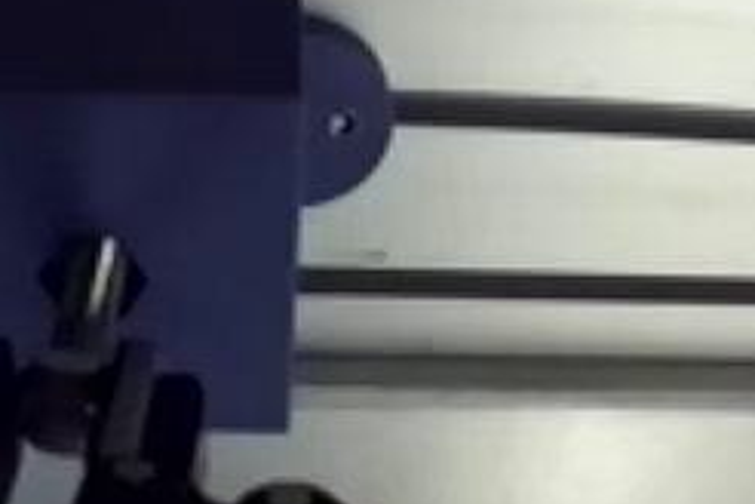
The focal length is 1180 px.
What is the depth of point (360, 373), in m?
0.31
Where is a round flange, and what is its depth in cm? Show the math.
Position in the image: (345, 96)
Opposite edges: (346, 32), (346, 192)
Size in the image = 192 - 32 = 160 px
True size: about 3.7 cm
Depth = focal length * true size / size in the image = 1180 * 3.7 / 160 = 27.3 cm
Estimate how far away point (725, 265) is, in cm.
29.4
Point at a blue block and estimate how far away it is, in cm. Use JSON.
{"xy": [87, 84], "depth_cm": 19.5}
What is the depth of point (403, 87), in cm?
26.6
